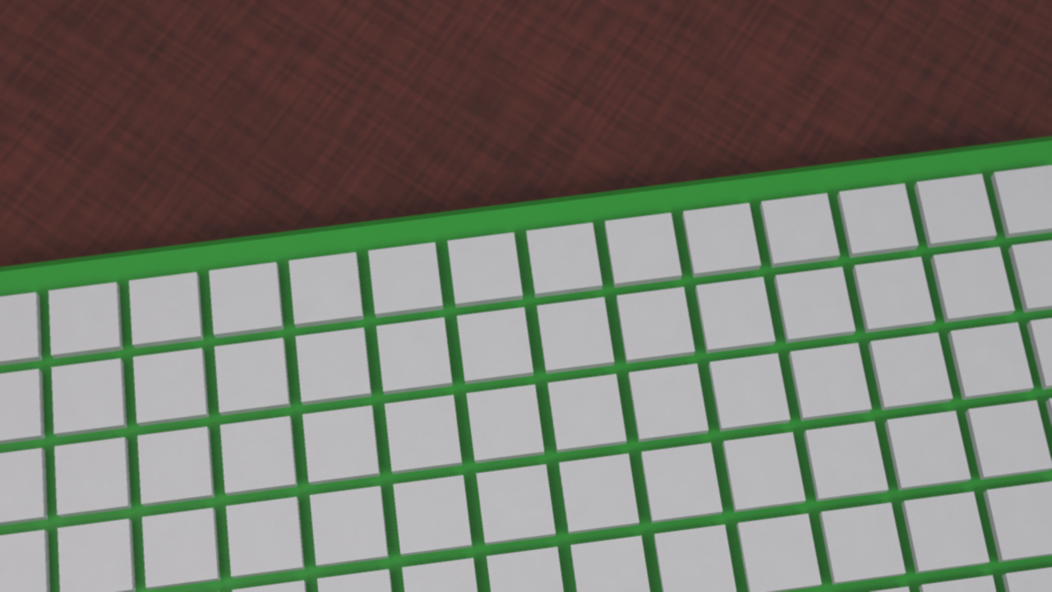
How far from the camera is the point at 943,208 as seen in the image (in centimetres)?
38.6

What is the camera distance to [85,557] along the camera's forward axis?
360 mm

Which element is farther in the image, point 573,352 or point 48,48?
point 48,48

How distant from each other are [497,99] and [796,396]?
111 mm

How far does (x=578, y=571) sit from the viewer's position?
358 millimetres

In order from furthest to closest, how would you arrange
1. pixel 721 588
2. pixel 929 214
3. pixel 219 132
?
pixel 219 132 > pixel 929 214 > pixel 721 588

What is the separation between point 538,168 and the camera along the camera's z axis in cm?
41.1

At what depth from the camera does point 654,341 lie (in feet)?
1.232

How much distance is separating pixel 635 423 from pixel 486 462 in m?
0.036

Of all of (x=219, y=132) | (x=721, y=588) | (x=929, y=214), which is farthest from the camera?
(x=219, y=132)

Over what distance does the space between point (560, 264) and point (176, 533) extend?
108 mm

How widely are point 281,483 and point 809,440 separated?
0.121 meters

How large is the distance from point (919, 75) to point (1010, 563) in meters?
0.131

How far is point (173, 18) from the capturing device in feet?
1.395

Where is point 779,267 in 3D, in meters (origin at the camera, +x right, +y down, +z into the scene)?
(0.061, -0.007, 0.384)

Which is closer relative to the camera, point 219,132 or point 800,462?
point 800,462

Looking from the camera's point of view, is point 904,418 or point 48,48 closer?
point 904,418

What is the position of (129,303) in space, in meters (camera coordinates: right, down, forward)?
(-0.094, 0.002, 0.382)

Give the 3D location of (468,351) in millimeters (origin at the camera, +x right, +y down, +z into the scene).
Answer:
(-14, 13, 375)

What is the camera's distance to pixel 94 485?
0.365m

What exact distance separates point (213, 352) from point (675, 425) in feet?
0.360

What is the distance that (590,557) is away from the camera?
35.9 centimetres

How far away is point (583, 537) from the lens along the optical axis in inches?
14.32
